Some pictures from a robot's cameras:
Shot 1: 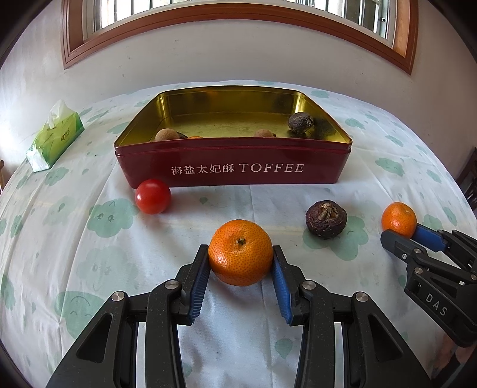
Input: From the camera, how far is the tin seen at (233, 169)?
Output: 16.2 cm.
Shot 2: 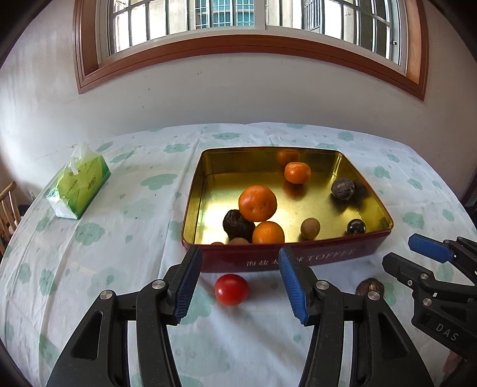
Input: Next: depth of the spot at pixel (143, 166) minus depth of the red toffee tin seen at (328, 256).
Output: 17.2 cm.
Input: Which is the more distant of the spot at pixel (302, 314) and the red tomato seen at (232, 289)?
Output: The red tomato seen at (232, 289).
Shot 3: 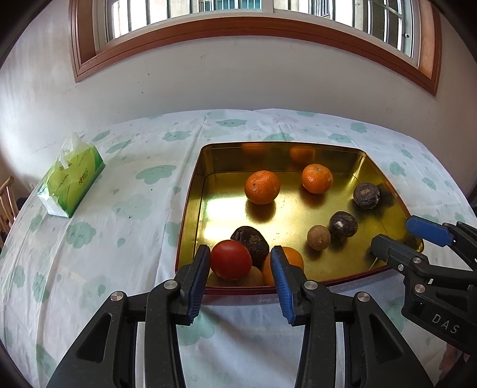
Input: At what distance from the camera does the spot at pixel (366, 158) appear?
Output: 21.8 cm.
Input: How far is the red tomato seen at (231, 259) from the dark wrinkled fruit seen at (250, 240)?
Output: 3.7 cm.
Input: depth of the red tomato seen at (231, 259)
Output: 12.4 cm.
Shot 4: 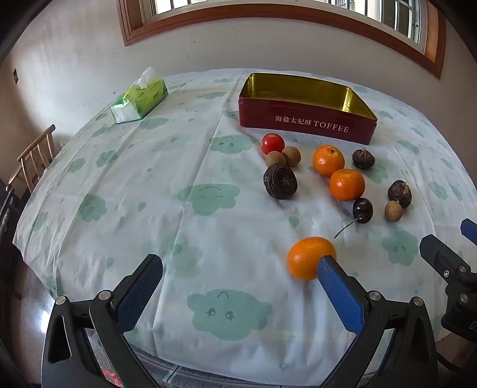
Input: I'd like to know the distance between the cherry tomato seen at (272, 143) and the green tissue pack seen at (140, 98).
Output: 33.0 cm.
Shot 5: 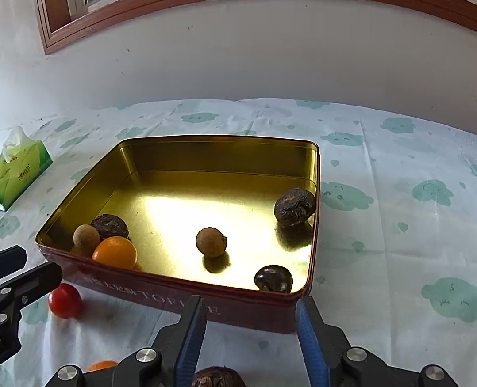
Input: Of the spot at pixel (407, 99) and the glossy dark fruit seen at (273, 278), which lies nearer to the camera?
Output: The glossy dark fruit seen at (273, 278).
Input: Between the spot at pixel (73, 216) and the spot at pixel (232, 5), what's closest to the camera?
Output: The spot at pixel (73, 216).
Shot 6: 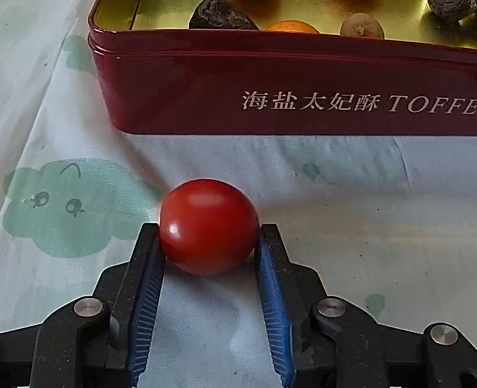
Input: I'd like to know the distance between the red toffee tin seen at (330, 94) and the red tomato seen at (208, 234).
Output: 7.4 cm.
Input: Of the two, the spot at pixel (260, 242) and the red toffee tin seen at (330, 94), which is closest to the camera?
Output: The spot at pixel (260, 242).
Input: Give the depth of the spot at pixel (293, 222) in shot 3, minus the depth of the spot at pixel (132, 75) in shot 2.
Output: -26.5 cm.
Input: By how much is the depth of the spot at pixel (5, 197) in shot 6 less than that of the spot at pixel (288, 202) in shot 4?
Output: 5.5 cm.
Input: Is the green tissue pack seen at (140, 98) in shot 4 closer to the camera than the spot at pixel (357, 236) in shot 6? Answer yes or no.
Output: No.
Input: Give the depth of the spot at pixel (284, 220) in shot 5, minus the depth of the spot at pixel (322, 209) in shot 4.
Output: 4.7 cm.
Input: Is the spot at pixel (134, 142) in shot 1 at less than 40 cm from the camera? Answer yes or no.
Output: Yes.
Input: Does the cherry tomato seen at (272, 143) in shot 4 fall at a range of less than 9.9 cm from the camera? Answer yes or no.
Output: No.
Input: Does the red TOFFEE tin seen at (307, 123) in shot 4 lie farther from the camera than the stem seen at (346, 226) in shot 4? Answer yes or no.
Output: Yes.
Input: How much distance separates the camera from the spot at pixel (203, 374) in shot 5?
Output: 13.3 cm.
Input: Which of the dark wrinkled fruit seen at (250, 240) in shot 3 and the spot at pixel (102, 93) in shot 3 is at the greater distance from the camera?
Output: The spot at pixel (102, 93) in shot 3.
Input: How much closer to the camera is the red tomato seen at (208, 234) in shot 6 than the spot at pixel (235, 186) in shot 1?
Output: 6.6 cm.
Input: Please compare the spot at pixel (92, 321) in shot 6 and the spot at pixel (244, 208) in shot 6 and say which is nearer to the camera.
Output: The spot at pixel (92, 321) in shot 6.
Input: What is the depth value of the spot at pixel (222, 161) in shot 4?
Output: 23.6 cm.
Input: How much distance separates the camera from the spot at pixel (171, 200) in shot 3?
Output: 22.5 cm.
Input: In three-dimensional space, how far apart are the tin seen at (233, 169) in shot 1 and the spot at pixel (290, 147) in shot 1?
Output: 5.5 cm.
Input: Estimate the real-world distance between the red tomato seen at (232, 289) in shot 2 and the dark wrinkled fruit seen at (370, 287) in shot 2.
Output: 14.0 cm.
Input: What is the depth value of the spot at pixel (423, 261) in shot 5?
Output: 19.6 cm.
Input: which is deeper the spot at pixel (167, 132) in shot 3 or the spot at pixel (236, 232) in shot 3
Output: The spot at pixel (167, 132) in shot 3.
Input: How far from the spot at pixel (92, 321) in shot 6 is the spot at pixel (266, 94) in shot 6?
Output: 10.2 cm.
